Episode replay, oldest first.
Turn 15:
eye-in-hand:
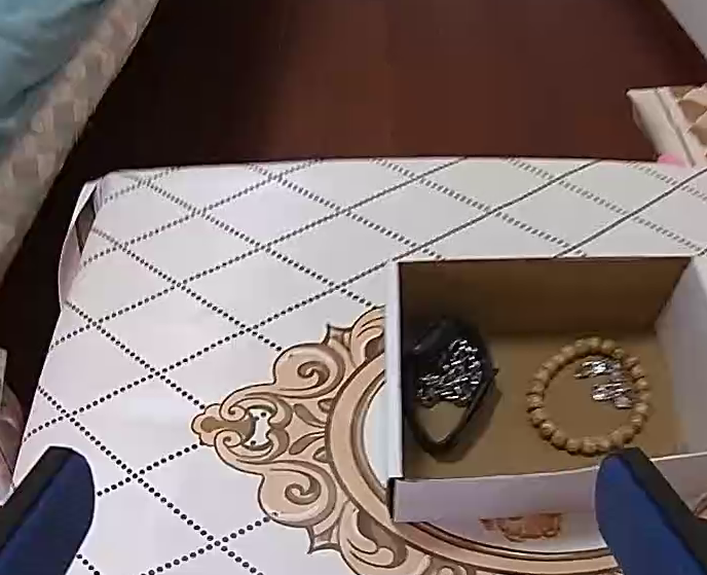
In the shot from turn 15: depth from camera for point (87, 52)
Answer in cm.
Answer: 63.9 cm.
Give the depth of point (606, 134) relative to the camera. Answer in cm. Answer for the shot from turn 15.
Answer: 119.8 cm.
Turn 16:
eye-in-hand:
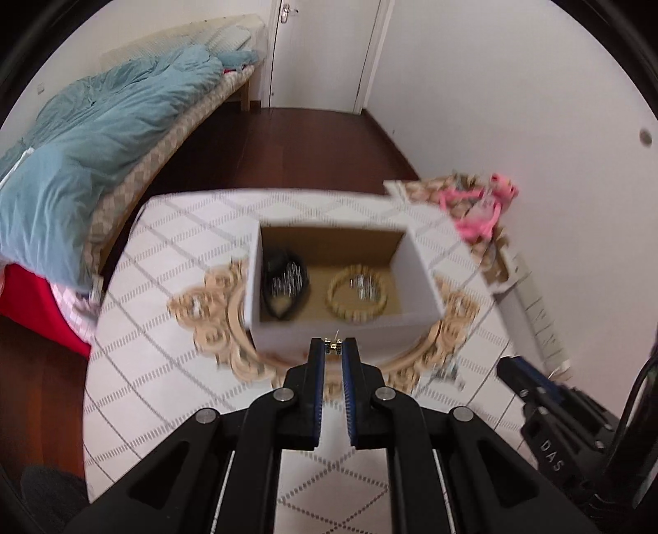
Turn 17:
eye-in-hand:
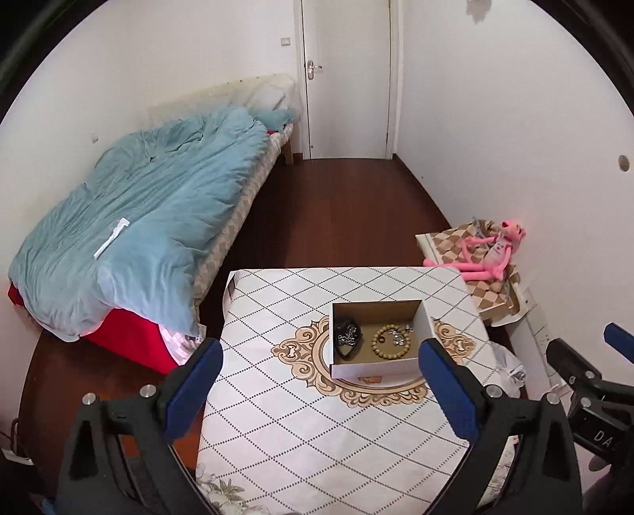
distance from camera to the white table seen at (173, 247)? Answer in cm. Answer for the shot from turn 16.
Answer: 30.7 cm.
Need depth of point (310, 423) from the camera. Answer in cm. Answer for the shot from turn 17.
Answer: 34.7 cm.
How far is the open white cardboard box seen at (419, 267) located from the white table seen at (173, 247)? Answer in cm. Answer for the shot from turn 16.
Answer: 32.6 cm.
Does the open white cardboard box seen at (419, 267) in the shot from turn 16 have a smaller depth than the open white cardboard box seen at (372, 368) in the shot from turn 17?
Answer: Yes.
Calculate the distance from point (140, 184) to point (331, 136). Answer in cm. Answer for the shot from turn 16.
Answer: 150.4 cm.
